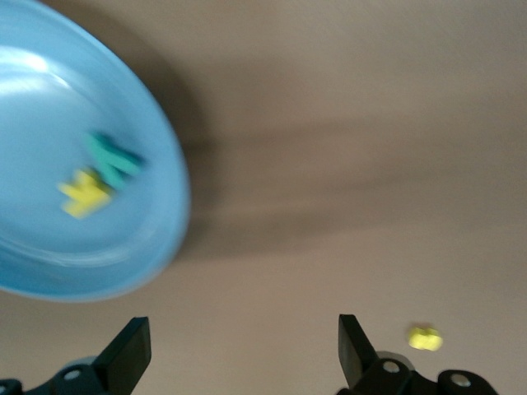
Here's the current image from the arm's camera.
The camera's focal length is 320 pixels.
so is the blue plate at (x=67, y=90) left of the tool tip or what
Reply YES or NO.
YES.

At what distance from the camera does the blue plate appear?
Its depth is about 7.3 in.

